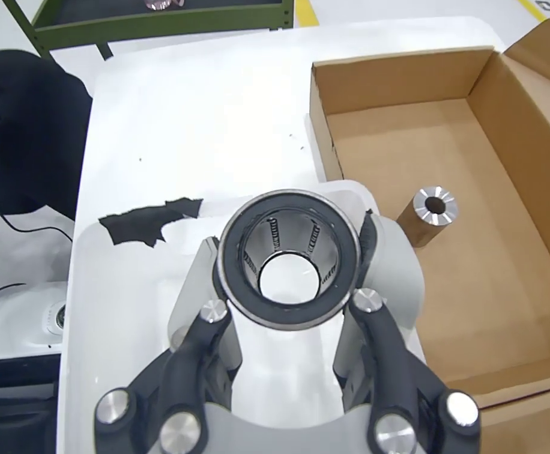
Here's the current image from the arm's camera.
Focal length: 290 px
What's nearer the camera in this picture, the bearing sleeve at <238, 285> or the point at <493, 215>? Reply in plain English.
I'd say the bearing sleeve at <238, 285>.
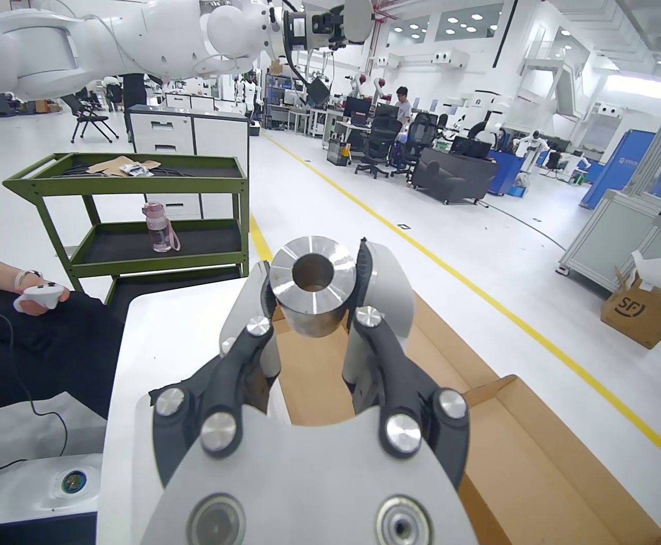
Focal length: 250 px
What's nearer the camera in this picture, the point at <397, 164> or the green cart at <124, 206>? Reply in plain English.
I'd say the green cart at <124, 206>.
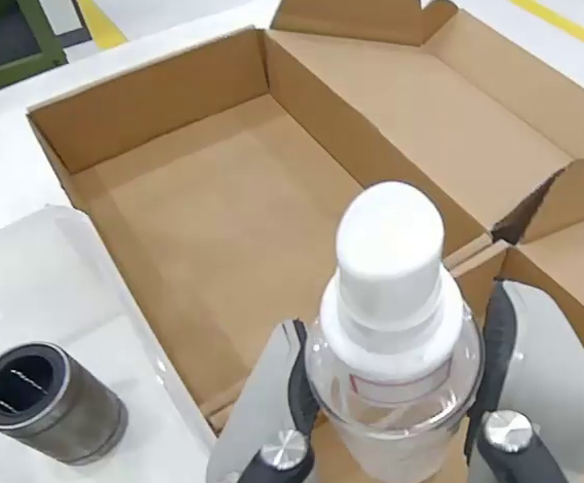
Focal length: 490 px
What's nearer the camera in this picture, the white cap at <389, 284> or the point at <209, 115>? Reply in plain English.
I'd say the white cap at <389, 284>.
